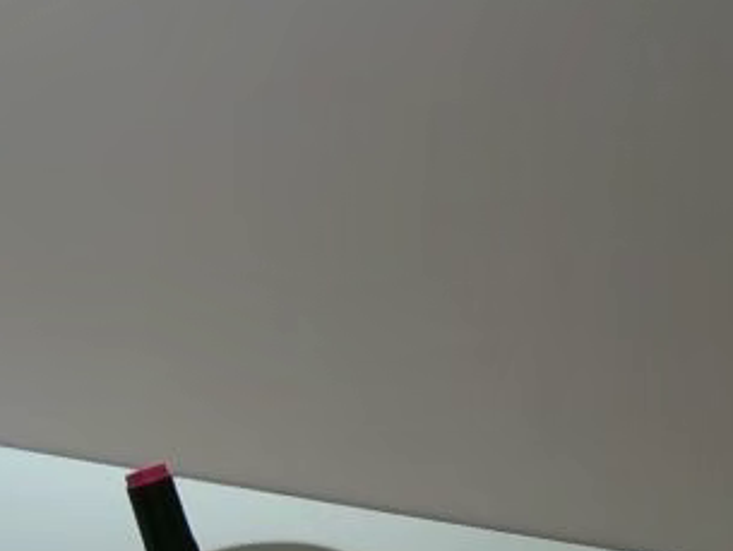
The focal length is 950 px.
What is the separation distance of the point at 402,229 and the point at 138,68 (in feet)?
0.590

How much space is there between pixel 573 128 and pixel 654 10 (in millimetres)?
68

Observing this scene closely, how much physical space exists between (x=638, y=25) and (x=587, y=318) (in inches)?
5.99

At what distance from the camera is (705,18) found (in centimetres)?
44.9

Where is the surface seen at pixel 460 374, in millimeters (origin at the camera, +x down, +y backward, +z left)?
(58, -546, -55)

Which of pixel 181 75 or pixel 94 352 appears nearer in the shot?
pixel 181 75

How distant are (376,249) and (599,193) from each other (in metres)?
0.131

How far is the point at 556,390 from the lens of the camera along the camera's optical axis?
52.6 centimetres

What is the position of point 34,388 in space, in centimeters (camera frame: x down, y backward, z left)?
(7.9, -66.6, 22.7)

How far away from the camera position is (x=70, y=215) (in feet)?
2.016

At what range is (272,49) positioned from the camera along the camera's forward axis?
536mm

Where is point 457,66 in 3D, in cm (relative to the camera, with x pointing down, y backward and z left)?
(-10.7, -50.0, -4.8)

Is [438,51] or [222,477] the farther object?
[222,477]

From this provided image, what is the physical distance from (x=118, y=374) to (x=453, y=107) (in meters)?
0.290

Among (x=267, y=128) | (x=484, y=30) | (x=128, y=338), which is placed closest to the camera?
(x=484, y=30)

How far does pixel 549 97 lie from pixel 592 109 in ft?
0.075

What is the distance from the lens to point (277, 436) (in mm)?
604

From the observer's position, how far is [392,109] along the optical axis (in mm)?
519

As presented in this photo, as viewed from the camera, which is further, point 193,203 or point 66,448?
point 66,448

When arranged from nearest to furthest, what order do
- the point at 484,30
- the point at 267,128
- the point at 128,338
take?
1. the point at 484,30
2. the point at 267,128
3. the point at 128,338

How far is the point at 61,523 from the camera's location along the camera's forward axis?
0.579 meters

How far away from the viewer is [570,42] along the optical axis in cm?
47.5

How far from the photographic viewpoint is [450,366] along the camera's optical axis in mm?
547
